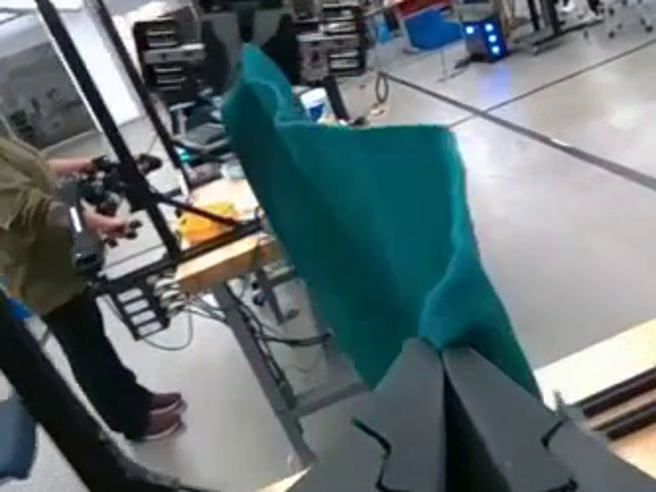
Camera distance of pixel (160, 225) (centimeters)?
211.1 cm
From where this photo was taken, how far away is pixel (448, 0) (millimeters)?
6030 mm
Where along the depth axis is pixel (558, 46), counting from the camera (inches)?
235.6 in
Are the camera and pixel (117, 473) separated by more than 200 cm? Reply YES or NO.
NO
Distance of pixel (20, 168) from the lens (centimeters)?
227.4 cm
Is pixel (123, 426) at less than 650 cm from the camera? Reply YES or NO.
YES
